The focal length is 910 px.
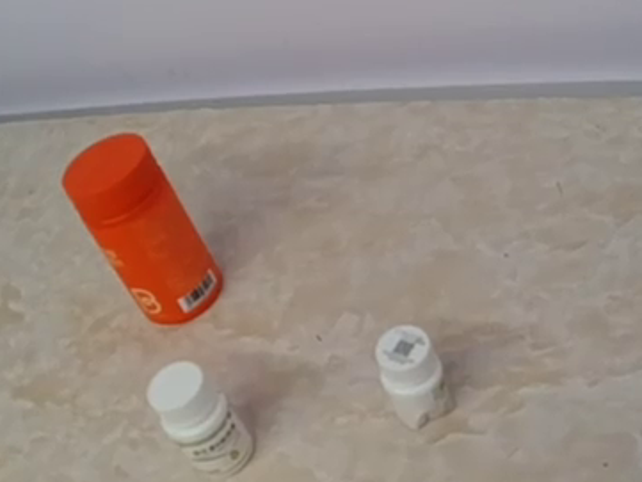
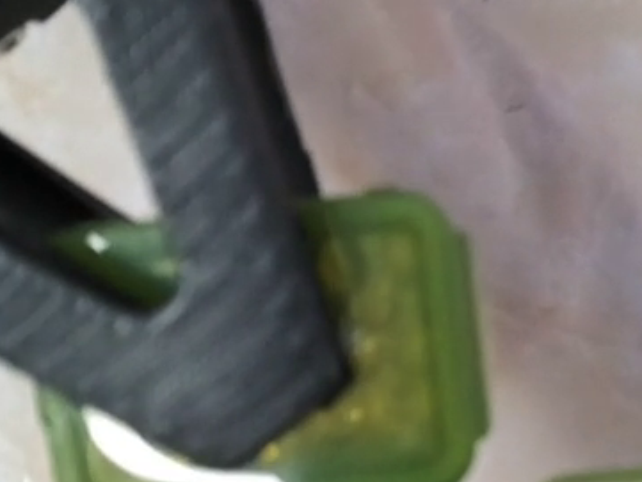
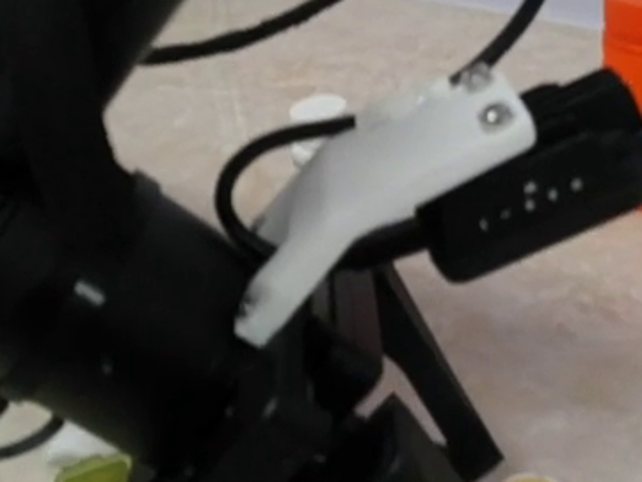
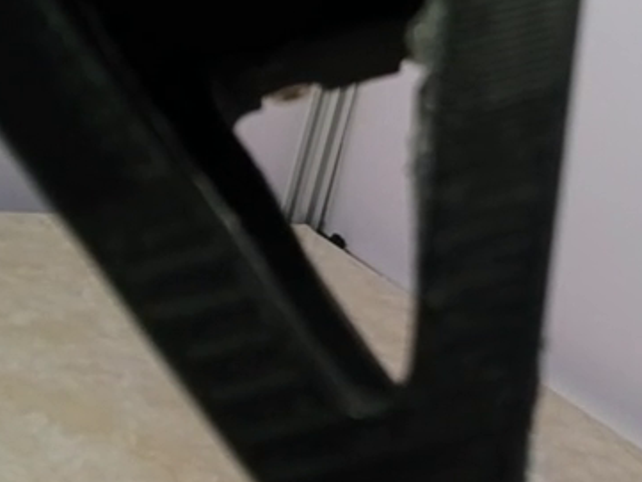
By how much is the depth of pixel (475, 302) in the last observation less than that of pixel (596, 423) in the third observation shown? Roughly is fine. 254 mm
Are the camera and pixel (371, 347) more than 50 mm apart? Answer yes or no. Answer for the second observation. yes
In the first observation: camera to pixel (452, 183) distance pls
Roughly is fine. about 551 mm
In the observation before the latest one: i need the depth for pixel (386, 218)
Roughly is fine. about 178 mm
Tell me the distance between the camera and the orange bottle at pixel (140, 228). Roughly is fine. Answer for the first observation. about 491 mm
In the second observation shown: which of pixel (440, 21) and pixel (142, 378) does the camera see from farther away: pixel (440, 21)
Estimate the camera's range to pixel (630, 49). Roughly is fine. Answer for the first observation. about 577 mm
